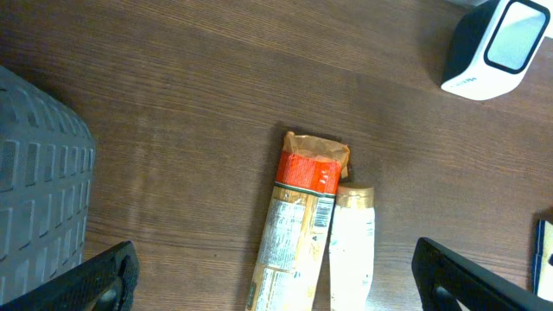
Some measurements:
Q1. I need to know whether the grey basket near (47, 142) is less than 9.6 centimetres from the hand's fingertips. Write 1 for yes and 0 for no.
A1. 0

